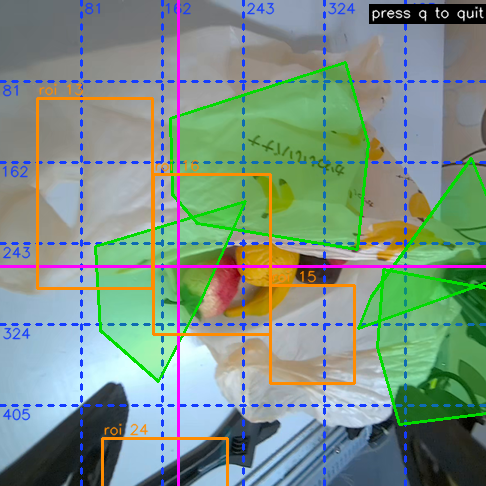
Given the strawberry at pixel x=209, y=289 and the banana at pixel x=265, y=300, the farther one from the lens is the banana.
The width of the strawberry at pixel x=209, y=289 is 5 cm.
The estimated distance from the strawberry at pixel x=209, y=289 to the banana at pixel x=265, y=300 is 8 cm.
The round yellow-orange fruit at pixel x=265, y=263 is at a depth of 27 cm.
